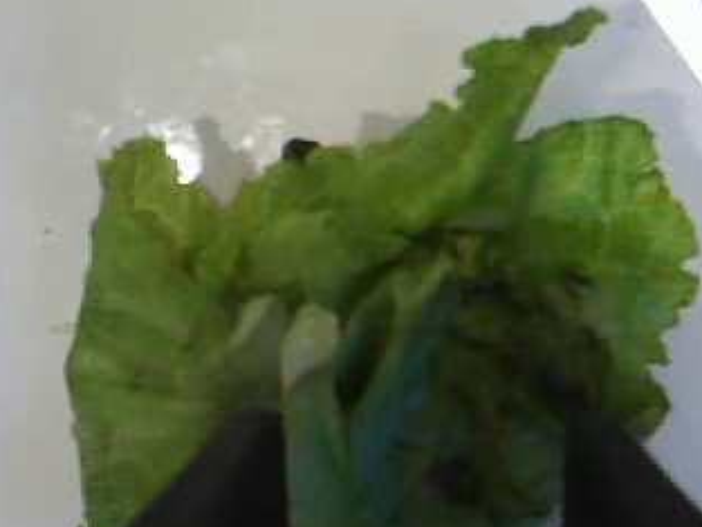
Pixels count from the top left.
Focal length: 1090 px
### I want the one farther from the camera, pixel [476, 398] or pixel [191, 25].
pixel [191, 25]

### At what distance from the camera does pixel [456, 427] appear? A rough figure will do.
6 in

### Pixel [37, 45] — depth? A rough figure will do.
8 in

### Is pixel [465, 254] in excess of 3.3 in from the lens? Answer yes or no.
yes

